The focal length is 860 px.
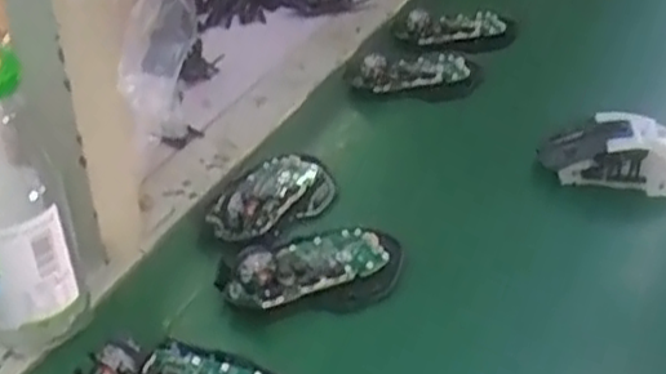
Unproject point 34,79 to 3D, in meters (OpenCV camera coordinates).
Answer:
(-0.162, -0.058, 0.470)

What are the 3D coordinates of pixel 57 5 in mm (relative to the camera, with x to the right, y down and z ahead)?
(-142, -93, 446)

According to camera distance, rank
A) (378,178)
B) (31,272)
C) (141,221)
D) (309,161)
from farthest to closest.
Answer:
(378,178), (309,161), (141,221), (31,272)

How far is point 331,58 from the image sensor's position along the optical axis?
0.800 metres

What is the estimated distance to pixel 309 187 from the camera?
2.004ft

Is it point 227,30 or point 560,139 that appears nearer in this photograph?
point 560,139

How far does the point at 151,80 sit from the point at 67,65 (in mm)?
165

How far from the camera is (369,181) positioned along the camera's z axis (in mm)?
708

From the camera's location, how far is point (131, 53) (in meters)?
0.620

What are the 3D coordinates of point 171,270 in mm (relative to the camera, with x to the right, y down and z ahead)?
(-104, 54, 557)

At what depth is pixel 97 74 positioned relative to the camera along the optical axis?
529 mm

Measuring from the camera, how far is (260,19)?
2.847 feet

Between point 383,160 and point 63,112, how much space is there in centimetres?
29.9

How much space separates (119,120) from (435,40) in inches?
13.58

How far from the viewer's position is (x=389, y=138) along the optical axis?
0.720 m

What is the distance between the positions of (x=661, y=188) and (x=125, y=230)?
0.362 m

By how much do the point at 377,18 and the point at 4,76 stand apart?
19.83 inches

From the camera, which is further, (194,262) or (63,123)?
(194,262)

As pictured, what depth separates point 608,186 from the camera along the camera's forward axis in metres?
0.604

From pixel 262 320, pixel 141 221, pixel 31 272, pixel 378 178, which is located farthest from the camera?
pixel 378 178

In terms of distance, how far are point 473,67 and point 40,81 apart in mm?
411

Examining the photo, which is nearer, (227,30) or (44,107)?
(44,107)

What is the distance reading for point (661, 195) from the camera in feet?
1.962
